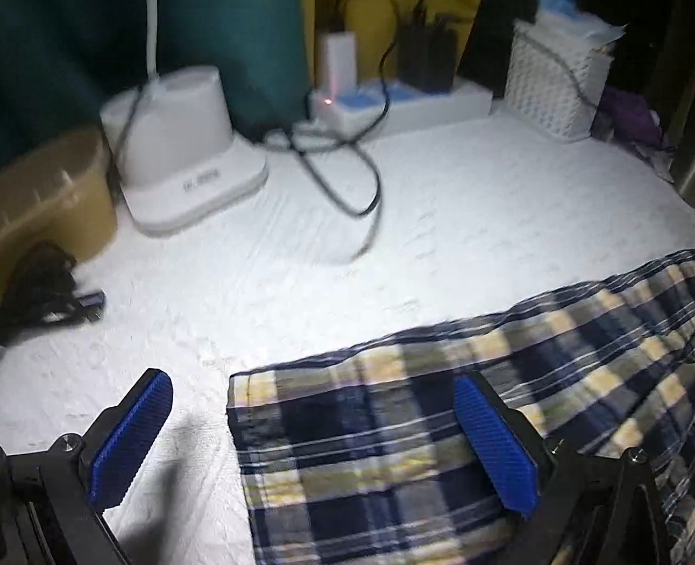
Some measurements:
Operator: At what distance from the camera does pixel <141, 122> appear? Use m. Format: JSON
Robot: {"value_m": 0.161}
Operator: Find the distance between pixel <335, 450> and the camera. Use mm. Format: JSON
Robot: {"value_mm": 109}
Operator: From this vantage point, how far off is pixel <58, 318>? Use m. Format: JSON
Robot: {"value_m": 0.134}
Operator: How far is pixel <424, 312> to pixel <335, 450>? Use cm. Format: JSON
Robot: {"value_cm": 7.7}
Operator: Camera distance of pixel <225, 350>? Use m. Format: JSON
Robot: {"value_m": 0.137}
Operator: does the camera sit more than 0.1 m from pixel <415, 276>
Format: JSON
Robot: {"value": true}
